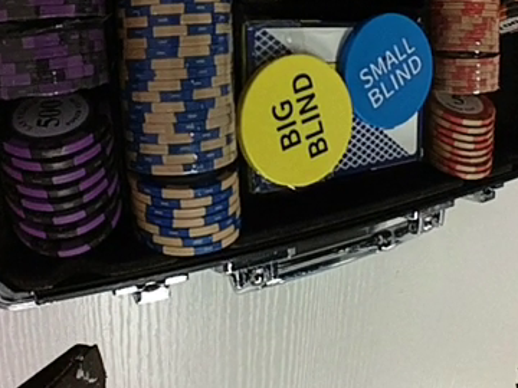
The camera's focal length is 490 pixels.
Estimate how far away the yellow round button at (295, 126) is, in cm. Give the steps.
Real size: about 4.9 cm
Edge pixels: (295, 55), (295, 186)
Size in the image = 186 - 55 = 131 px
Depth = focal length * real size / size in the image = 490 * 4.9 / 131 = 18.3 cm
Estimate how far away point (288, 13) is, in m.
0.19
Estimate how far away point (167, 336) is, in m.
0.20
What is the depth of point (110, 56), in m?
0.15
